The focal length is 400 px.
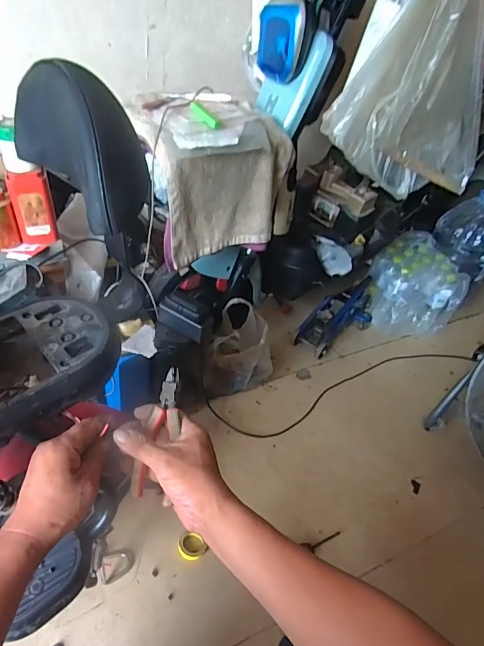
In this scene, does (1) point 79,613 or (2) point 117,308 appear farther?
(1) point 79,613

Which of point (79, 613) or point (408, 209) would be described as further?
point (408, 209)

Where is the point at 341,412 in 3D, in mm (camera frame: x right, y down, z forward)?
(289, 283, 1227)

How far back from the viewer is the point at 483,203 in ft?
5.090

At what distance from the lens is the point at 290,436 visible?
3.667 feet

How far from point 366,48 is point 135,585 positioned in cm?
115.4

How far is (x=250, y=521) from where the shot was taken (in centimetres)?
35.6

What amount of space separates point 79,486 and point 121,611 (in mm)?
553

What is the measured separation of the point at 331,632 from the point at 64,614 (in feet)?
2.134

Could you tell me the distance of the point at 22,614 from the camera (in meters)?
0.429

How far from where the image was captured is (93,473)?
1.253 feet

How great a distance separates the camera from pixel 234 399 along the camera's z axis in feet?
3.922

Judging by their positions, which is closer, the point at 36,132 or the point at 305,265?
the point at 36,132

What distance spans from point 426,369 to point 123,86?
1.243 meters

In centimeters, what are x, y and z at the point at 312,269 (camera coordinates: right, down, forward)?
(19.6, -13.6, 130.6)

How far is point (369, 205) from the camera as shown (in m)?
1.251

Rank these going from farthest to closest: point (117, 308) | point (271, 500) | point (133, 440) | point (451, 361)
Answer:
point (451, 361) > point (271, 500) > point (117, 308) > point (133, 440)

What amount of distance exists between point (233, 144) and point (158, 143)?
139mm

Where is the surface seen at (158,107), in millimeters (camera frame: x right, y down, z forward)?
(-177, -408, 887)

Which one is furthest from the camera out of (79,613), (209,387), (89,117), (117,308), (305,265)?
(305,265)

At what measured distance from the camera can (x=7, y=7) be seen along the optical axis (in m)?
0.963

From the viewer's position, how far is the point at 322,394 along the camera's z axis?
1.272 m

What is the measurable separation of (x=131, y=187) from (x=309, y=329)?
1.093 metres
